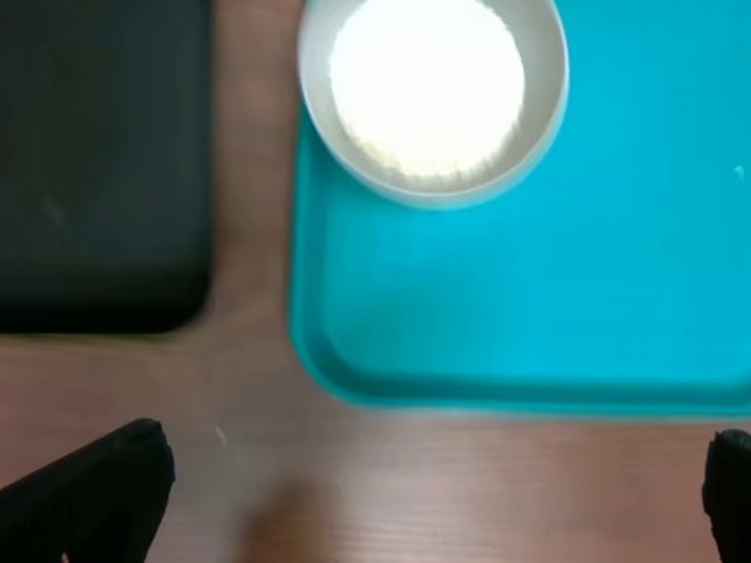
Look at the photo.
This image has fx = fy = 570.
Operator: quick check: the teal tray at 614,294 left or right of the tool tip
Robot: right
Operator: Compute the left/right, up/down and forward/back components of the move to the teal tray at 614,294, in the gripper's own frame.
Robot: right by 9.9 centimetres, down by 9.1 centimetres, forward by 20.8 centimetres
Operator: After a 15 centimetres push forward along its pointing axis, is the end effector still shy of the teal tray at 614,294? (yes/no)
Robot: yes
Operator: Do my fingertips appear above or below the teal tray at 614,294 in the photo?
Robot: below
